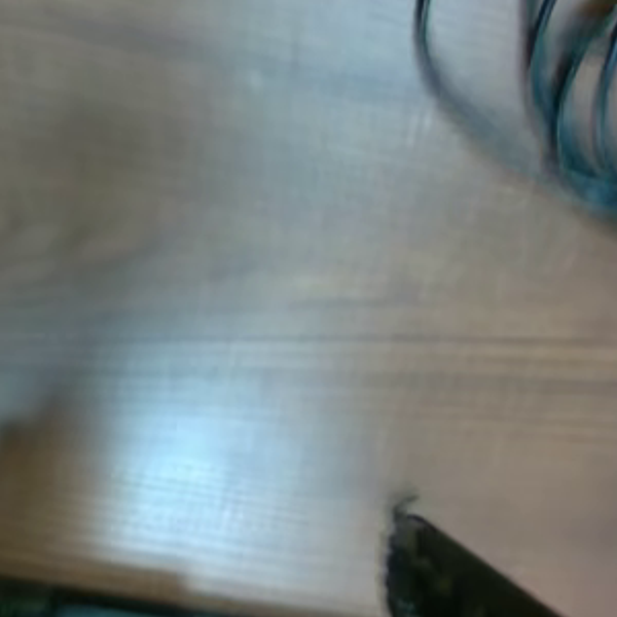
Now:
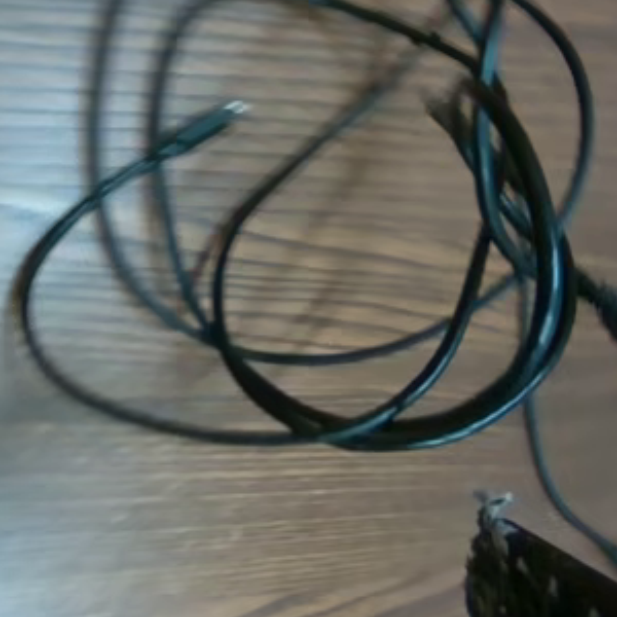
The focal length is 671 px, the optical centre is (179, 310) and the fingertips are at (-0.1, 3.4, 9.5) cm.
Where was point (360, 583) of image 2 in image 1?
out of view
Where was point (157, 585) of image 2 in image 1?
[488, 282]
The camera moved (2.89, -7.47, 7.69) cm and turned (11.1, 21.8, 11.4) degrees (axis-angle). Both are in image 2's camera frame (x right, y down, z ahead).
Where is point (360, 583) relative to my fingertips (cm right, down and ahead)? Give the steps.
Match in image 1: out of view, so can't triangulate
Estimated depth ≈ 31.3 cm
Right of the camera = (x − centre x) × depth ÷ focal length = (360 − 179) × 31.3 ÷ 671 = 8.4 cm
Down from the camera = (y − centre y) × depth ÷ focal length = (583 − 310) × 31.3 ÷ 671 = 12.7 cm
From the fingertips = (right, down, depth) − fingertips = (8.4, 12.7, 31.3) − (-0.1, 3.4, 9.5) = (8.5, 9.3, 21.8) cm
Would the fingertips close on that exact spot? no
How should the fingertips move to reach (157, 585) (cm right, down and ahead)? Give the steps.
Match in image 1: (488, 282)
Lens distortion: small
Corrected for the turn = (488, 282) rotated by (-11.1, -21.8, -11.4) degrees = (217, 379)
Disparity in y = 379 − 585 = -206 px
Pixels from centre = 379 − 310 = 69 px
Depth = (focal length × move down − pixels from centre × move ahead) ÷ disparity = (671 × (-7.47) − 69 × 7.69) ÷ (-206) = (-5012.37 − 530.61) ÷ (-206) = -5542.98 ÷ (-206) = 26.9 cm
Right of the camera = (x − centre x) × depth ÷ focal length = (157 − 179) × 26.9 ÷ 671 = -0.9 cm
Down from the camera = (y − centre y) × depth ÷ focal length = (585 − 310) × 26.9 ÷ 671 = 11.0 cm
From the fingertips = (right, down, depth) − fingertips = (-0.9, 11.0, 26.9) − (-0.1, 3.4, 9.5) = (-0.8, 7.6, 17.4) cm
Would the fingertips close on that exact spot? no
